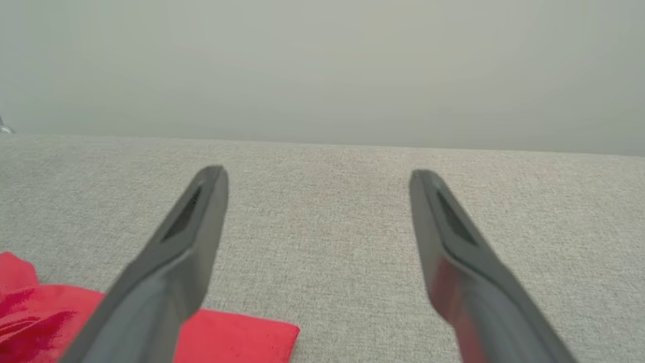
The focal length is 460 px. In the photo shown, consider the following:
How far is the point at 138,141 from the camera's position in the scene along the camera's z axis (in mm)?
515

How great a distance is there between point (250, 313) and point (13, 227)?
222 mm

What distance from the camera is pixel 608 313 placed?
0.960 ft

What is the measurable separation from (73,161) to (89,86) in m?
0.366

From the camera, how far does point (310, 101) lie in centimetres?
71.0

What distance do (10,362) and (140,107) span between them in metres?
0.621

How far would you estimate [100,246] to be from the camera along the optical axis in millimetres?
343

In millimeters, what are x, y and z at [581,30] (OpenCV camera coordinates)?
(335, -195, 590)

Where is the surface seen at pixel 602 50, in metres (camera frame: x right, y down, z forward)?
(0.365, -0.171, 0.599)

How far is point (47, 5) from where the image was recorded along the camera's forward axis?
70.0cm

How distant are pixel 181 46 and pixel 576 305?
2.040 feet

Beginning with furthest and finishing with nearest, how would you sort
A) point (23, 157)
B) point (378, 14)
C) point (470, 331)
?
point (378, 14) → point (23, 157) → point (470, 331)

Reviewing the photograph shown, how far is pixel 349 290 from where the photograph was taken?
30.7 cm

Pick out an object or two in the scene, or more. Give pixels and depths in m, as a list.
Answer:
- garment (32, 342): 0.222 m

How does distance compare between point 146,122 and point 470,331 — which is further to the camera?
point 146,122

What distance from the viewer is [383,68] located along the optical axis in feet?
2.172

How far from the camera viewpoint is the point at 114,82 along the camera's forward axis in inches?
29.79

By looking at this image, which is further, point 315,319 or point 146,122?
point 146,122
